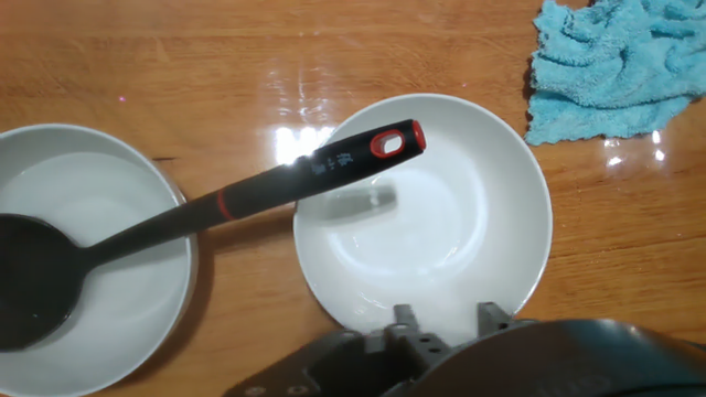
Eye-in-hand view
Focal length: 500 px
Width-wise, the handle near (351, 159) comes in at 21mm.
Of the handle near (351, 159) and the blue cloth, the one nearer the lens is the handle.
